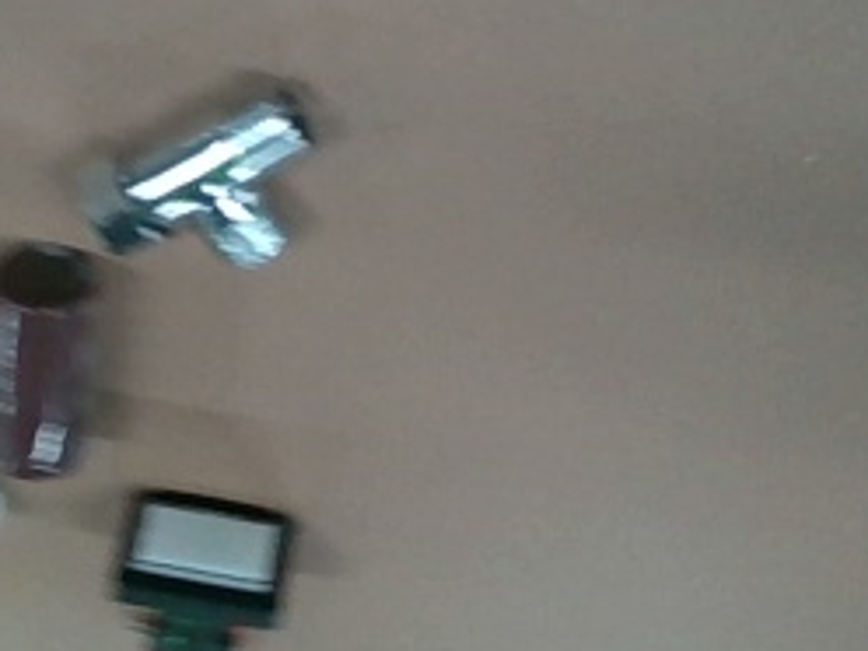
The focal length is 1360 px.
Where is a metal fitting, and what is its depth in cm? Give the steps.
Position in the image: (197, 180)
Endpoints: (185, 138), (236, 264)
Apparent size = √((236 - 185)² + (264 - 138)²) = 136 px
True size ≈ 3.5 cm
Distance = focal length · true size / apparent size = 1360 · 3.5 / 136 = 35.0 cm
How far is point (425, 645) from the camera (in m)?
0.434
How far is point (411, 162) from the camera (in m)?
0.341
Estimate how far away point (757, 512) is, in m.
0.392
